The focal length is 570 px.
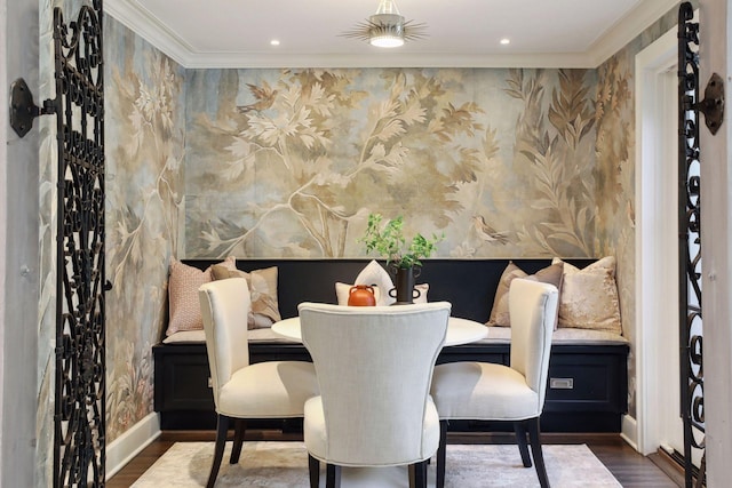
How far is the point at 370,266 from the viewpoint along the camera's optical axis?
3.82m

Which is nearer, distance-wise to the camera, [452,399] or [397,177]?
[452,399]

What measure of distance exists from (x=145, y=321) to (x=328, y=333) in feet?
6.49

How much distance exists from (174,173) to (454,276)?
2.19 metres

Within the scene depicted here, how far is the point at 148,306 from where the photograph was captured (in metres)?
3.65

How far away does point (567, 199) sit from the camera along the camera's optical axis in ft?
14.3

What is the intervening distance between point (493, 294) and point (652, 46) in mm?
1927

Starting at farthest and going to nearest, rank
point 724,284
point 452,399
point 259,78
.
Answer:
point 259,78 > point 452,399 > point 724,284

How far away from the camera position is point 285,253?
4410 mm

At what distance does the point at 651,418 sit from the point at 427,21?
2785 mm

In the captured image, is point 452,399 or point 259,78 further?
point 259,78

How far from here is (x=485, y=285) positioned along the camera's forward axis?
427 centimetres

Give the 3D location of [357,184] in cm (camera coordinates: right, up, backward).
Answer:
(-7, 46, -441)

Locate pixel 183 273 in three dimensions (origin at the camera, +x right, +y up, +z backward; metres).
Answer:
(-1.25, -0.20, -3.94)

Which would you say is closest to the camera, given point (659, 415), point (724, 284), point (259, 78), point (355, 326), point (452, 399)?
point (724, 284)

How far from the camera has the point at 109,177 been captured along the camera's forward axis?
314cm

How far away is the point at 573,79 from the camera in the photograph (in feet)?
14.3

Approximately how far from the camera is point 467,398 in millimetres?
2734

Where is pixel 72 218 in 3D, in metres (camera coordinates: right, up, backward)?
(-0.72, 0.06, -1.40)

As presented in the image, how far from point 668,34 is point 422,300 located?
2.20 meters

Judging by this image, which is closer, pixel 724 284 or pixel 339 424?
pixel 724 284

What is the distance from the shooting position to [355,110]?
439 centimetres

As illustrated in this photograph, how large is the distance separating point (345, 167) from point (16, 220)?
3624 millimetres
